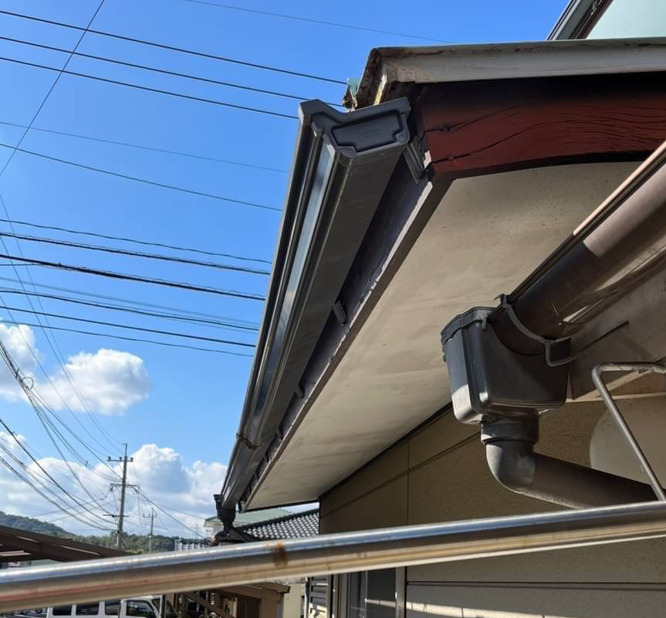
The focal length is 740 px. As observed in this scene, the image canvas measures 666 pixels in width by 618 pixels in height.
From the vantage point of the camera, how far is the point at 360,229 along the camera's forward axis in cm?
180

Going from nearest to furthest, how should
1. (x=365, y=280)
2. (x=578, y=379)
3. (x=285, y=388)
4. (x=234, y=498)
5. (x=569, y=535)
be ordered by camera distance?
(x=569, y=535) < (x=578, y=379) < (x=365, y=280) < (x=285, y=388) < (x=234, y=498)

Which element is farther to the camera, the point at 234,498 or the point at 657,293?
the point at 234,498

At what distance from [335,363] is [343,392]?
0.87 metres

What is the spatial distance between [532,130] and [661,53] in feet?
1.11

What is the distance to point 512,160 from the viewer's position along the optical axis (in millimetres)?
1483

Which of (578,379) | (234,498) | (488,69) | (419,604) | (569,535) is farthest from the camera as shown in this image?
(234,498)

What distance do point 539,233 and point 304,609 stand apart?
482 inches

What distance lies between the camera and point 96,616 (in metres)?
23.9

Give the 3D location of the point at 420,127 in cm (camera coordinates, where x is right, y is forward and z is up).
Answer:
(18, 147, 37)

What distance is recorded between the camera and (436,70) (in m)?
1.43

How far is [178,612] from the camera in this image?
73.4ft

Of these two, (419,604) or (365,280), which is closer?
(365,280)

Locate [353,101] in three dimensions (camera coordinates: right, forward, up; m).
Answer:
(0.04, 1.56, 0.44)

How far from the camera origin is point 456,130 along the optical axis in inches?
57.8

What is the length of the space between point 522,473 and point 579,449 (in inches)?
52.2

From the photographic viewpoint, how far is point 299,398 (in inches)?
144

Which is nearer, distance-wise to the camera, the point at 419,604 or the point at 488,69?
the point at 488,69

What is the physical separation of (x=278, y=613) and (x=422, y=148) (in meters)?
22.5

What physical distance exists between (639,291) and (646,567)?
116cm

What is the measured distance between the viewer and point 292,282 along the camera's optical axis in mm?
2222

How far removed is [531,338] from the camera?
1623mm

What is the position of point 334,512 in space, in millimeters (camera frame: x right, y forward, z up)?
(22, 8968, -2447)
